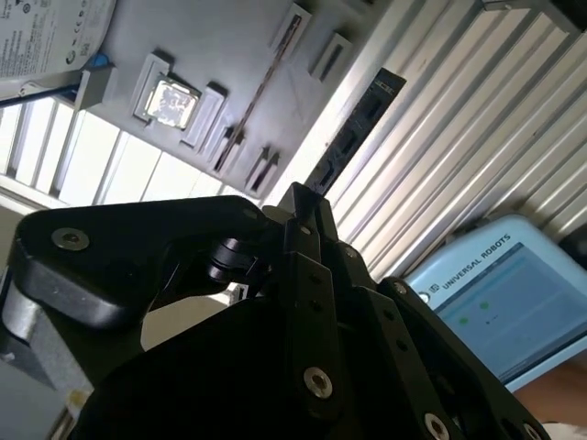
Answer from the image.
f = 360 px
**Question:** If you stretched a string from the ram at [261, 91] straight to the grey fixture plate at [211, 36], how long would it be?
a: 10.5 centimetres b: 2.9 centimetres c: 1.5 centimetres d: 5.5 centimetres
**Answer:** d

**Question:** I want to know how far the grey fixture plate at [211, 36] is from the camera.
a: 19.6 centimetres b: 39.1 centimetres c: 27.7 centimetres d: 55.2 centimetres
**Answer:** c

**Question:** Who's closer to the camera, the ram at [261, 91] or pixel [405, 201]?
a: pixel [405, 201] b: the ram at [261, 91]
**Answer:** b

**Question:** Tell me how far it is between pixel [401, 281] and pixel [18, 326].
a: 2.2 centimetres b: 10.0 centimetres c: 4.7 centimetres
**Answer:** b

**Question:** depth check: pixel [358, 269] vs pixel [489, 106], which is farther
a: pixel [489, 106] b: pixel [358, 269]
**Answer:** a

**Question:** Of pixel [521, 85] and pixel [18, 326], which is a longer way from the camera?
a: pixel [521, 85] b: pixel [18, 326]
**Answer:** a

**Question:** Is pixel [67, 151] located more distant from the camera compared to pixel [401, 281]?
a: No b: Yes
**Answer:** b

